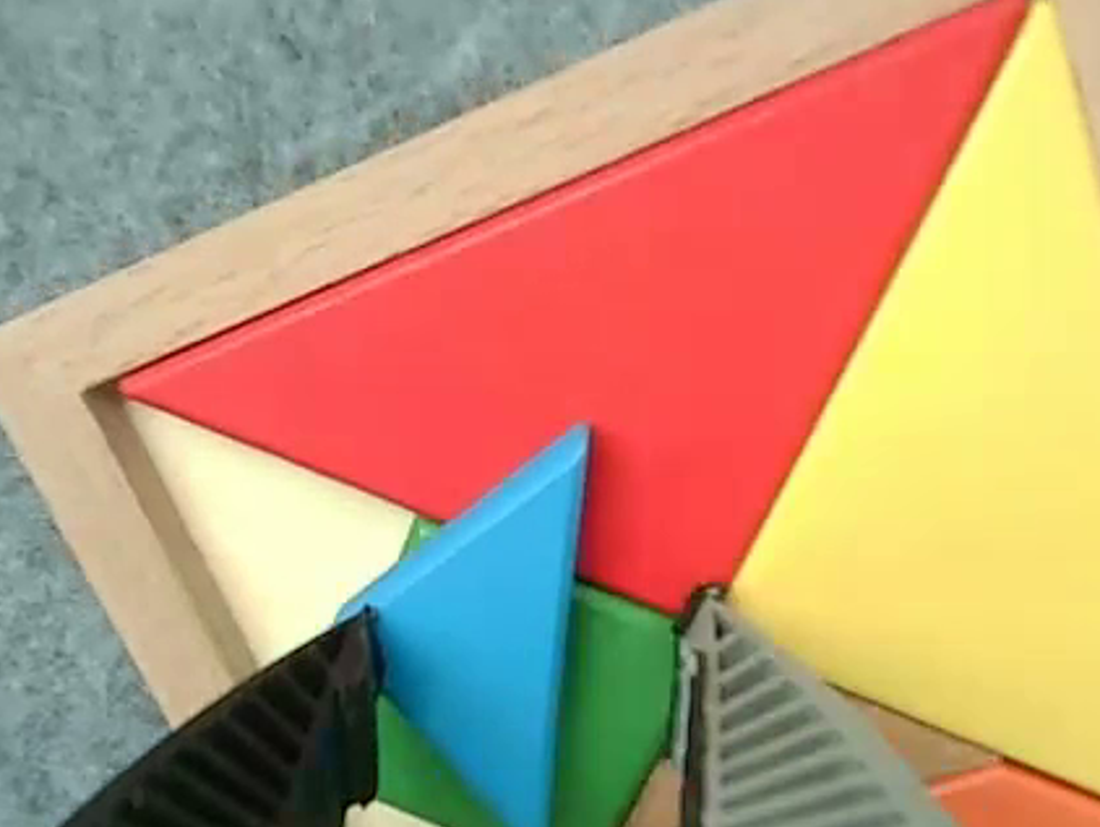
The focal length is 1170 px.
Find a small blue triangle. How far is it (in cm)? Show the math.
Pixel: (473, 609)
Edge pixels: (375, 623), (564, 642)
Span in the image = √((564 - 375)² + (642 - 623)²) = 190 px
Real span ≈ 2.0 cm
Distance from the camera = focal length · real span / span in the image = 1170 · 2.0 / 190 = 12.3 cm
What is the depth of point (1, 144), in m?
0.126
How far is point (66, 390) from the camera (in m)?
0.125
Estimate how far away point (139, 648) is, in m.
0.135
